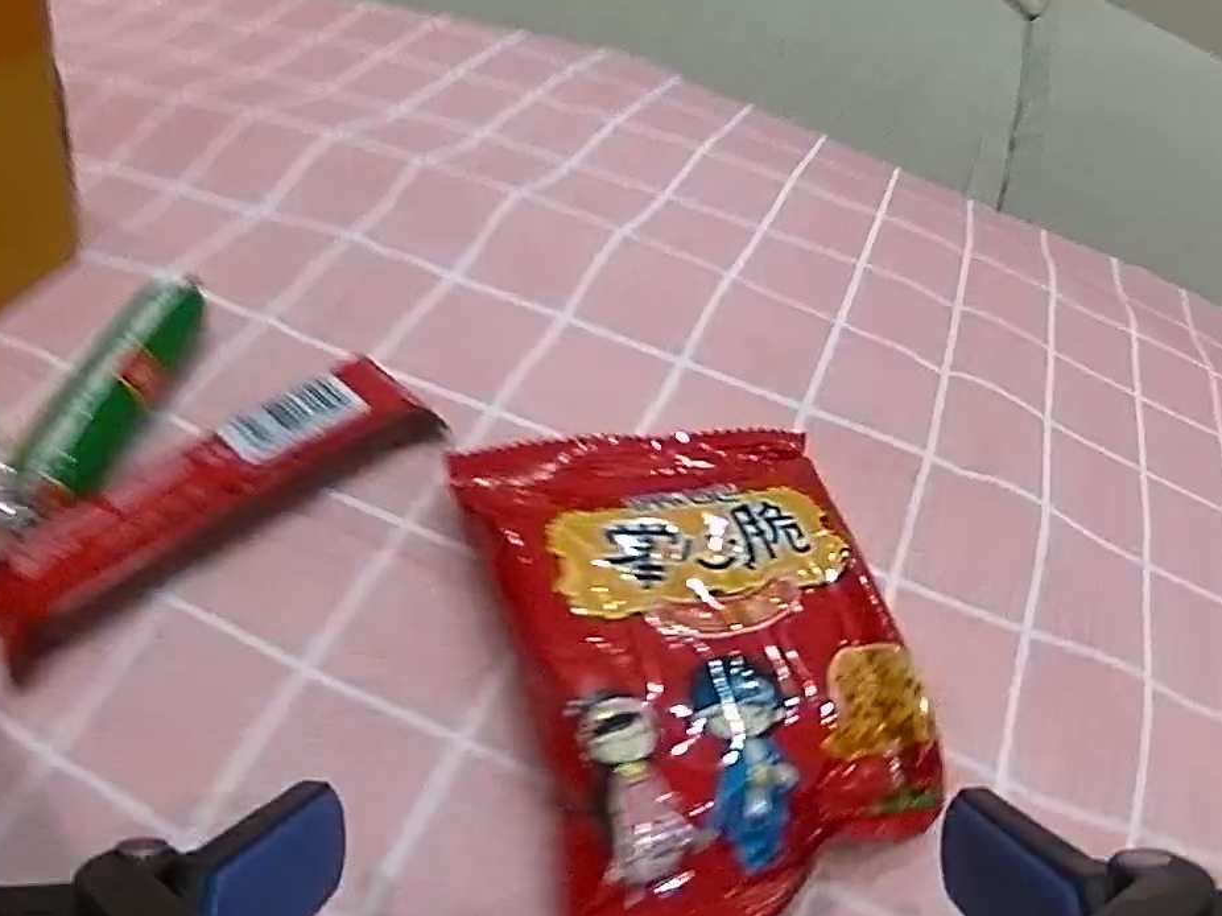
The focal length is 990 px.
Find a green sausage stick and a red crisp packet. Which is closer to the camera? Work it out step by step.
Green sausage stick: pixel (129, 366), depth: about 22.4 cm
Red crisp packet: pixel (730, 712), depth: about 18.8 cm
Comparison: 18.8 < 22.4
Answer: red crisp packet
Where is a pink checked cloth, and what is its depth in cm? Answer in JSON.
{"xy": [1206, 605], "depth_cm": 26.7}
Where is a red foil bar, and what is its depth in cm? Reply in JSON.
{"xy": [320, 432], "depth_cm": 22.6}
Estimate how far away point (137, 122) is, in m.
0.33
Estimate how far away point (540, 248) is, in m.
0.31
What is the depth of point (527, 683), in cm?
20.8
